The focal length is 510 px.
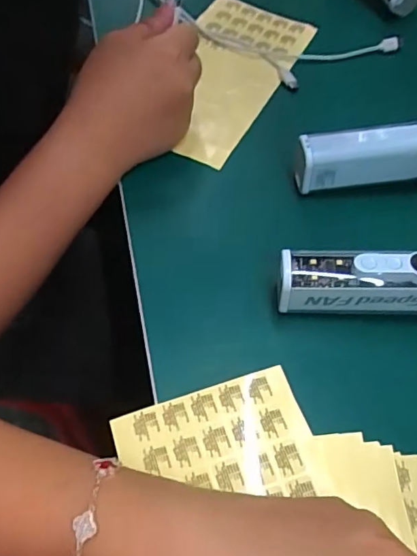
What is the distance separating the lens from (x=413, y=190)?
1.333 feet

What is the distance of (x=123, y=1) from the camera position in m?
0.567

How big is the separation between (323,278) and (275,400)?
78 millimetres

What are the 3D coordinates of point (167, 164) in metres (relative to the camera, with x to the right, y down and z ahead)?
(-0.031, -0.085, 0.406)

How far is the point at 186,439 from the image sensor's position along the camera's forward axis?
10.84 inches

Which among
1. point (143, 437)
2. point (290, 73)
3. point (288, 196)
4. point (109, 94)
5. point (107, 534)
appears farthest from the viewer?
point (290, 73)

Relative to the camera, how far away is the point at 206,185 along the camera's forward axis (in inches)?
15.89

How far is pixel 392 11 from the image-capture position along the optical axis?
0.527 metres

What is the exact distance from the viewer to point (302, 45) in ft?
1.664

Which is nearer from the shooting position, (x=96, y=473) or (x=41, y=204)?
(x=96, y=473)

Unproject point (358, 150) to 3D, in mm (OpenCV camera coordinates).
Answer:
(106, -88, 368)

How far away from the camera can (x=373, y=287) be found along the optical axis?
0.304 metres

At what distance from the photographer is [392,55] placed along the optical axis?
0.502 m

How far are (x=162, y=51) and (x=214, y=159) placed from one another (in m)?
0.083

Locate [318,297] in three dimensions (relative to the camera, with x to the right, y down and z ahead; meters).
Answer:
(0.068, 0.013, 0.312)

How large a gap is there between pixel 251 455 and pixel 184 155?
0.790 ft

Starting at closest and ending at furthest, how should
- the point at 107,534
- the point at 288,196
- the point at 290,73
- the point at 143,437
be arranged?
the point at 107,534 < the point at 143,437 < the point at 288,196 < the point at 290,73

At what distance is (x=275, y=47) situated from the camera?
19.83 inches

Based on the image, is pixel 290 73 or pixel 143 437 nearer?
pixel 143 437

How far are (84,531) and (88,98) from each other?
268mm

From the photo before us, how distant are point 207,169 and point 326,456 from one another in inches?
9.22

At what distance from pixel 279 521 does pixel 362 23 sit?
0.489 metres

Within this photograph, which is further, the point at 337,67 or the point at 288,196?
the point at 337,67
